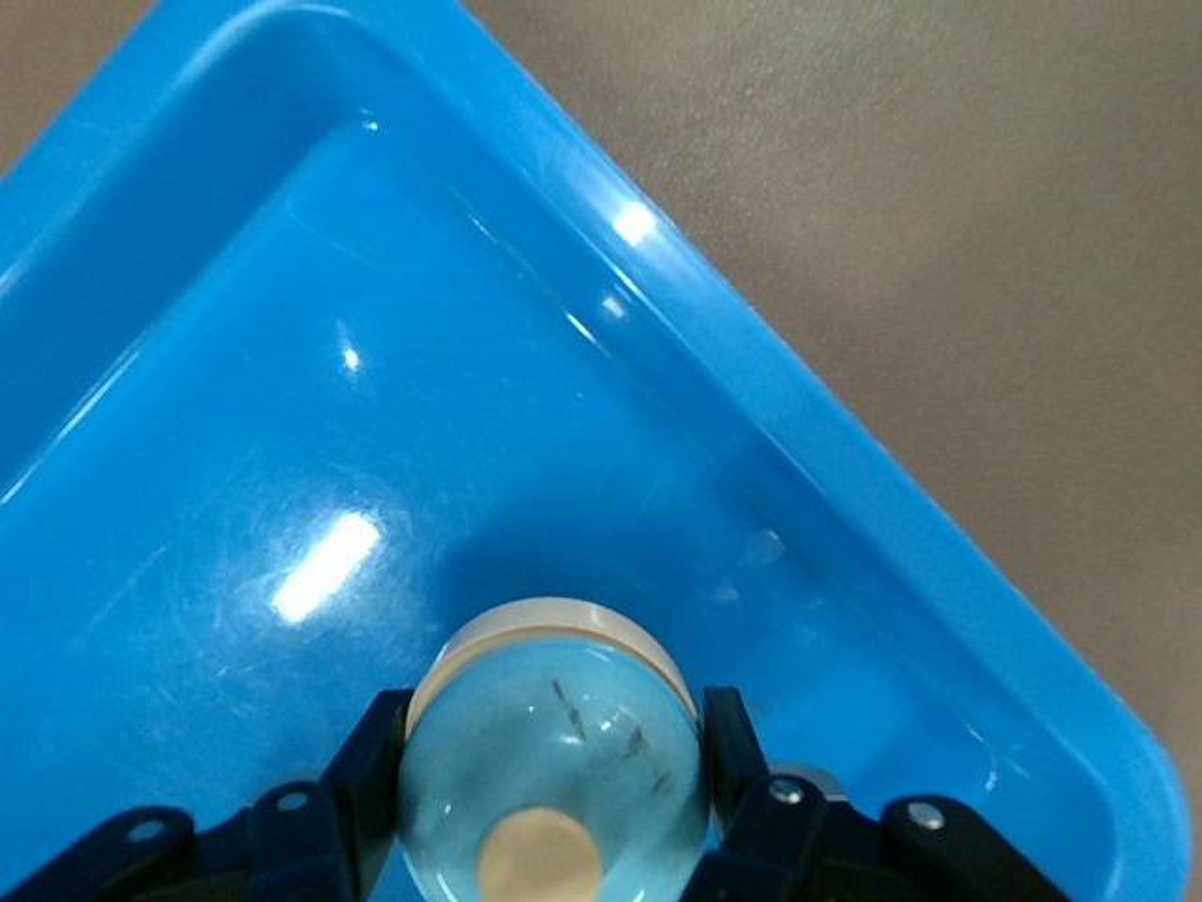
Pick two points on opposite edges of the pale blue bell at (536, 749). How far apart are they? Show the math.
Physical size ≈ 5.3 cm
Edges: (404, 749), (701, 749)
Apparent size = 701 − 404 = 297 px
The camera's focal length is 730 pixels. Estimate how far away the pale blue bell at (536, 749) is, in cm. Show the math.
Distance = focal length × physical size / apparent size = 730 × 5.3 / 297 = 13.0 cm
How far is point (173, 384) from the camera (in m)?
0.168
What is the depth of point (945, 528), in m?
0.139
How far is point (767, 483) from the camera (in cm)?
15.5
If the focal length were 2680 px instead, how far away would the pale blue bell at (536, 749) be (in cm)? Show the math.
Distance = focal length × physical size / apparent size = 2680 × 5.3 / 297 = 47.8 cm
